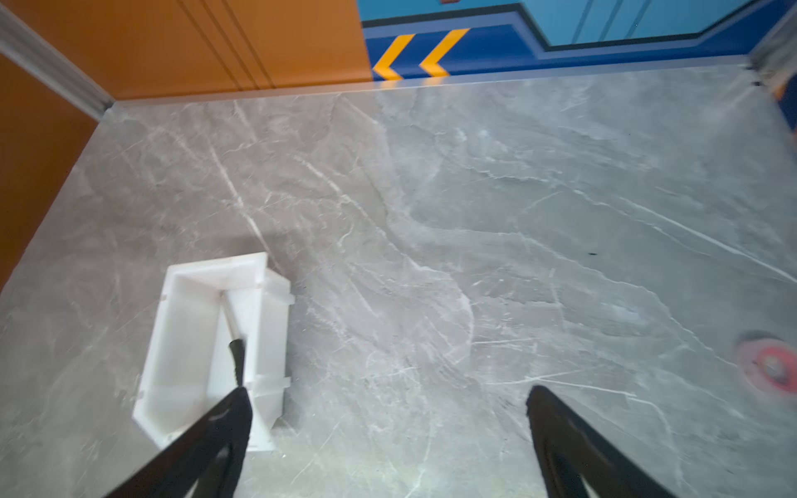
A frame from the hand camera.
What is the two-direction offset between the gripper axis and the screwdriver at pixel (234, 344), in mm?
Move the gripper 187 millimetres to the left and 170 millimetres down.
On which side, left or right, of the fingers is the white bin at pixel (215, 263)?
Pretty sure it's left.
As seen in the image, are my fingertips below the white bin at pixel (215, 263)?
Yes.
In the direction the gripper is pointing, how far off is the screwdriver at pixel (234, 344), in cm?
19.1 centimetres.
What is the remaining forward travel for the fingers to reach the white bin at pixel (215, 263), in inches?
Looks like 8.1 inches.
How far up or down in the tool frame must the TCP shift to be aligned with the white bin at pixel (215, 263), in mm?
For the arm to point straight at the white bin at pixel (215, 263), its up/down shift in the gripper's own frame is 72 millimetres down.
